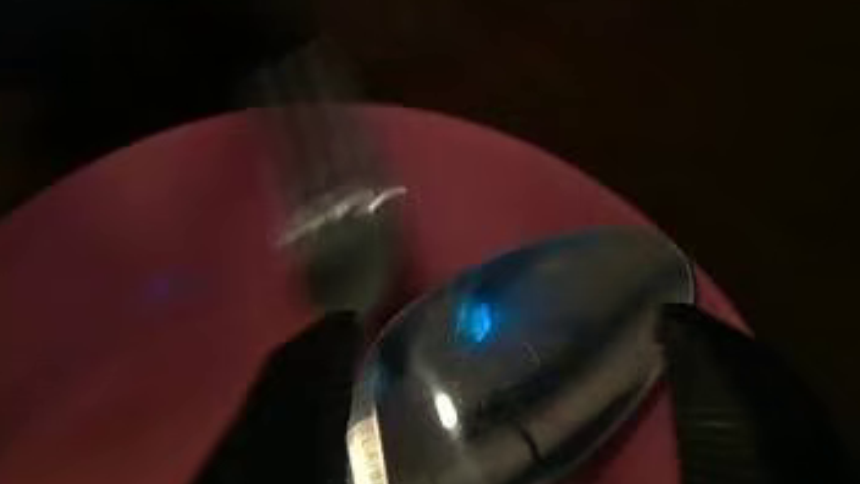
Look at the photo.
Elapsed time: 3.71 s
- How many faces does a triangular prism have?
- A triangular prism has five faces.
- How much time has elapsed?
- The elapsed time is 3.71 seconds.
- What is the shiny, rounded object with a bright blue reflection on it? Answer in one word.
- Spoon
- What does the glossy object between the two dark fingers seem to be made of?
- Shiny metal
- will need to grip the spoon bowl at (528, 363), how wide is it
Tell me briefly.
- Maybe 0.038 m.
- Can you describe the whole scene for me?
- The view is dim, with a round reddish-pink surface like a plate against a very dark background. A shiny spoon sits close to the camera between dark gripper fingers, and a blurry fork is behind it.
